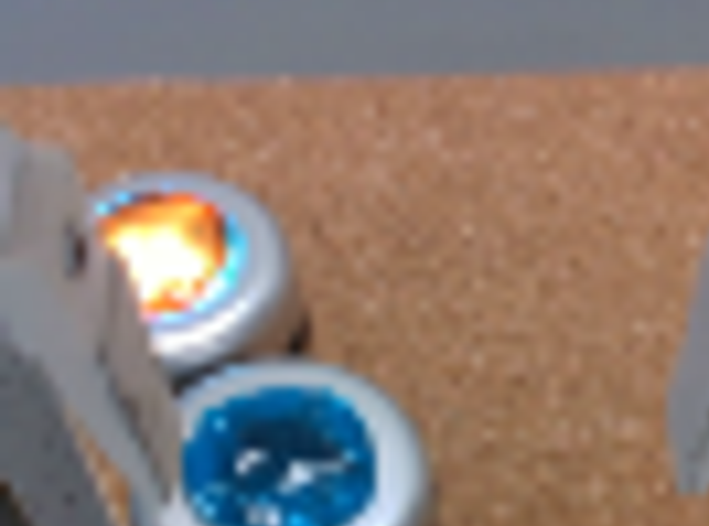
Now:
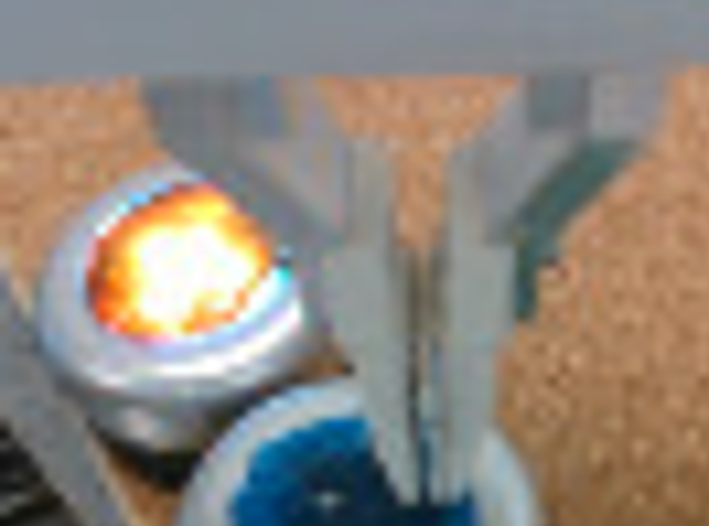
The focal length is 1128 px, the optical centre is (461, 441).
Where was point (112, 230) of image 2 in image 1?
[93, 227]
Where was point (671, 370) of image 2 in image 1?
[550, 373]
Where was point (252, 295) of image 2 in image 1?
[208, 285]
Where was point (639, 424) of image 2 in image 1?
[520, 414]
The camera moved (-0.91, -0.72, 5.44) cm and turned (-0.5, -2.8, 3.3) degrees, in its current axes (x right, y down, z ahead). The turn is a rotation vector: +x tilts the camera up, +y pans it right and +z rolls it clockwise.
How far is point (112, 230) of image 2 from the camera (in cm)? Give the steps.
Same point in image 1: (93, 227)
Lens distortion: small
With the camera's turn undone = (93, 227) rotated by (0.5, 2.8, -3.3) degrees = (141, 240)
Shift in x = 141 − 112 = 29 px
Pixels from centre = 141 − 461 = -320 px
Depth = (focal length × move right − pixels from centre × move ahead) ÷ shift = (1128 × (-0.91) − (-320) × 5.44) ÷ 29 = (-1026.48 − (-1740.8)) ÷ 29 = 714.32 ÷ 29 = 24.6 cm
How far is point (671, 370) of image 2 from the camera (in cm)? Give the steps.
Same point in image 1: (550, 373)
Lens distortion: small
With the camera's turn undone = (550, 373) rotated by (0.5, 2.8, -3.3) degrees = (601, 356)
Shift in x = 601 − 671 = -70 px
Pixels from centre = 601 − 461 = 140 px
Depth = (focal length × move right − pixels from centre × move ahead) ÷ shift = (1128 × (-0.91) − 140 × 5.44) ÷ (-70) = (-1026.48 − 761.6) ÷ (-70) = -1788.08 ÷ (-70) = 25.5 cm
